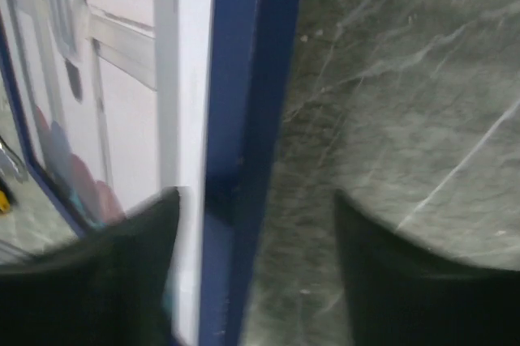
Operator: What is the Euclidean distance from the gripper fingertips to the wrench? Reply in plain English.
Robot: The distance from the fingertips to the wrench is 432 mm.
